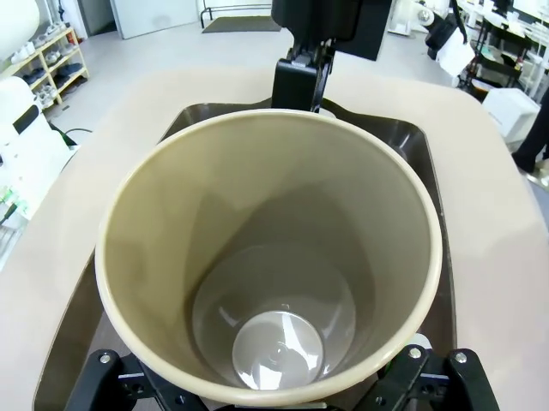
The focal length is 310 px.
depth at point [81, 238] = 27.6 centimeters
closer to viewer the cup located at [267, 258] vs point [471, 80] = the cup located at [267, 258]
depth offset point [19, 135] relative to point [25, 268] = 12.2 centimeters
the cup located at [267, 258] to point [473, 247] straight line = 21.6 centimeters
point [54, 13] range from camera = 211.7 centimeters
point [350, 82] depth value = 43.8 centimeters
